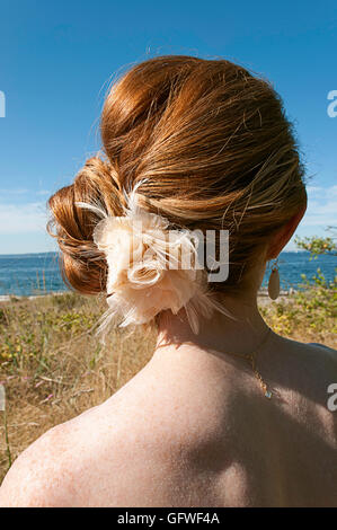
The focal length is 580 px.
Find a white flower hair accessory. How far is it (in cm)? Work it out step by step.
Location: (149, 267)
Opposite edges: (96, 203), (197, 332)
Size in the image = sqrt((197 - 96)^2 + (332 - 203)^2) = 164 px
Physical size ≈ 14.0 cm
Depth = focal length * physical size / size in the image = 580 * 14.0 / 164 = 49.5 cm
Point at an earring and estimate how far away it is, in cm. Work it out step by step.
Location: (274, 282)
Opposite edges: (273, 299), (276, 258)
Size in the image = sqrt((276 - 273)^2 + (299 - 258)^2) = 41 px
Physical size ≈ 4.4 cm
Depth = focal length * physical size / size in the image = 580 * 4.4 / 41 = 62.2 cm
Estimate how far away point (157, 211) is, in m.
0.487
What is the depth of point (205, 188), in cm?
48.0
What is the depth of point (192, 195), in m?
0.479
